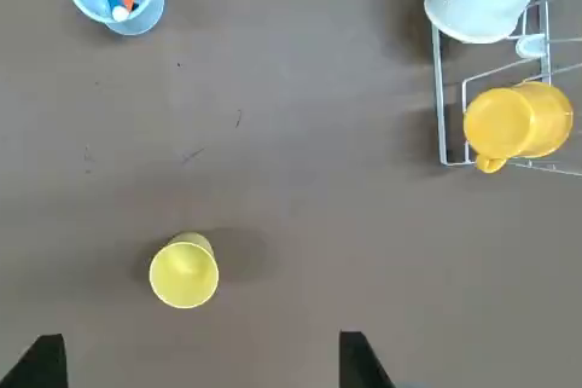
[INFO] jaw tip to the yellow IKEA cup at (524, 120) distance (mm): 383
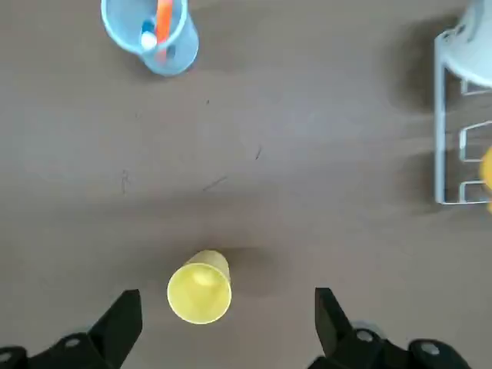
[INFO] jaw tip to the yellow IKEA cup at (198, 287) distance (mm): 272
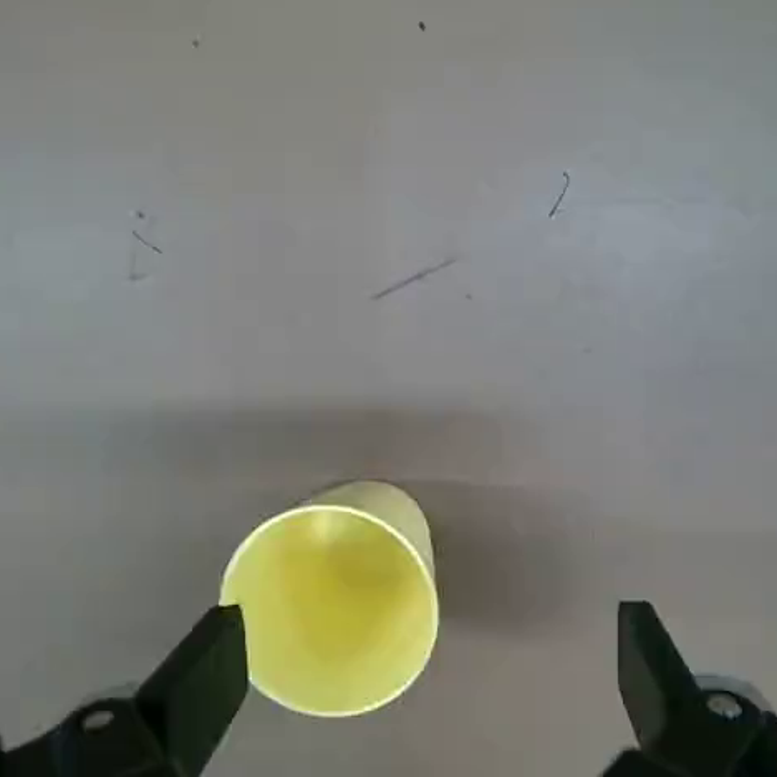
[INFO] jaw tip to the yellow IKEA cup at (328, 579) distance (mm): 148
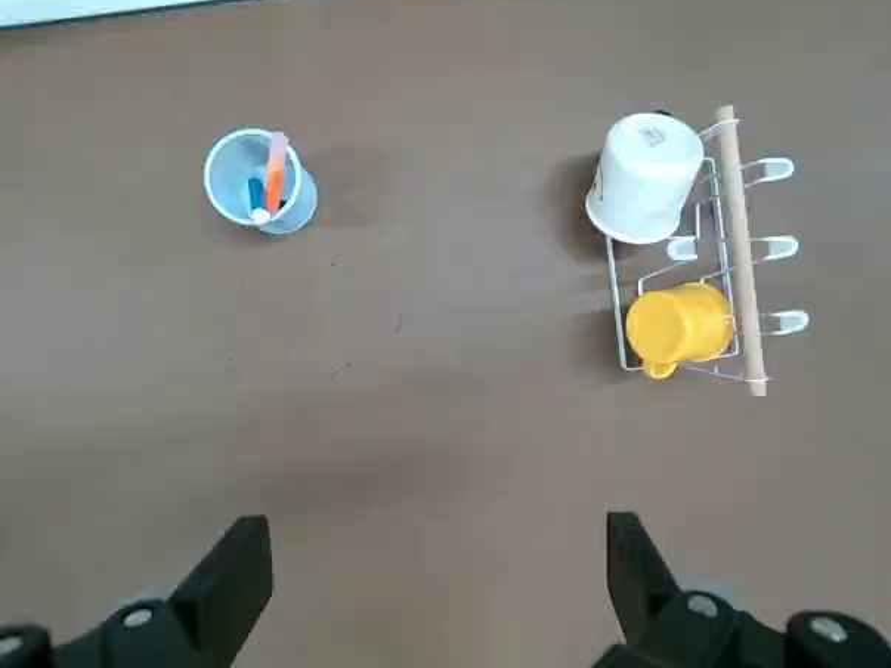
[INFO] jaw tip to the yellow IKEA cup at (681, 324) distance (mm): 384
